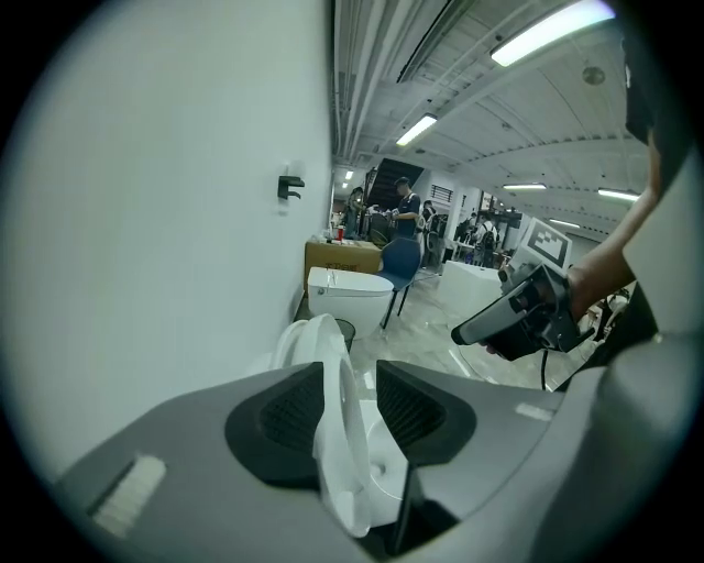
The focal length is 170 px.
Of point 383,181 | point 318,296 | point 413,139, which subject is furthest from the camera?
point 383,181

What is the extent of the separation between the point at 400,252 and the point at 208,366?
170.6cm

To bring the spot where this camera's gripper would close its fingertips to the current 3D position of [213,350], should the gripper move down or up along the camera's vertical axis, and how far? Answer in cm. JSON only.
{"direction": "down", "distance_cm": 12.8}

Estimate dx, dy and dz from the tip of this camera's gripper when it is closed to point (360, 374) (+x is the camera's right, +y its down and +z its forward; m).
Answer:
(0.037, 0.574, 0.911)

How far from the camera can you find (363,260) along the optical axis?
1754 millimetres

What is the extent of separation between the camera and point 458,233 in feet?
13.50

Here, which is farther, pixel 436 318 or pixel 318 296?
pixel 436 318

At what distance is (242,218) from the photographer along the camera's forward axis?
17.34 inches

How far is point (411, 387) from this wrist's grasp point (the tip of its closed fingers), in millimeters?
48

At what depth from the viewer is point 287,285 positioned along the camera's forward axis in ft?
3.60

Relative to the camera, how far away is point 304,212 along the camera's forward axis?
1.37 m

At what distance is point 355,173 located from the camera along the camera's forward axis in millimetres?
4572

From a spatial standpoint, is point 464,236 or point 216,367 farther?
point 464,236

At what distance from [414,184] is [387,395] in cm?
558.6

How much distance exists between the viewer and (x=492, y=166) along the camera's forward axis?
2802 millimetres

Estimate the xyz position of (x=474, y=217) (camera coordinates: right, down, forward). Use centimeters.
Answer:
(339.2, -177.5, 390.4)

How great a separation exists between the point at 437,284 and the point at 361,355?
2400 mm

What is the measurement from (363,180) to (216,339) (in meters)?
5.47

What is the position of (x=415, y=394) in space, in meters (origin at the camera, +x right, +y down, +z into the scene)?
(0.028, 0.051, 0.064)

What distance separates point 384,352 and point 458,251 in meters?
3.84

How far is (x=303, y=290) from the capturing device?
67.55 inches

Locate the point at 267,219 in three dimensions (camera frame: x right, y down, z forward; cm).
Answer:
(-36.4, -26.0, 64.0)

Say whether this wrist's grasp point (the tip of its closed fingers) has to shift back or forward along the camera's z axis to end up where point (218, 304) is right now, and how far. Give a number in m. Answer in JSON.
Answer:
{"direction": "forward", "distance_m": 0.253}

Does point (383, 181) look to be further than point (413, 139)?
Yes

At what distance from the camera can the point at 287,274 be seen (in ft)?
3.52

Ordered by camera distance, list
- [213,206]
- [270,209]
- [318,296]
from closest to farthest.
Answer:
[213,206]
[270,209]
[318,296]

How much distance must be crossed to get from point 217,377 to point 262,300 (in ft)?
1.24
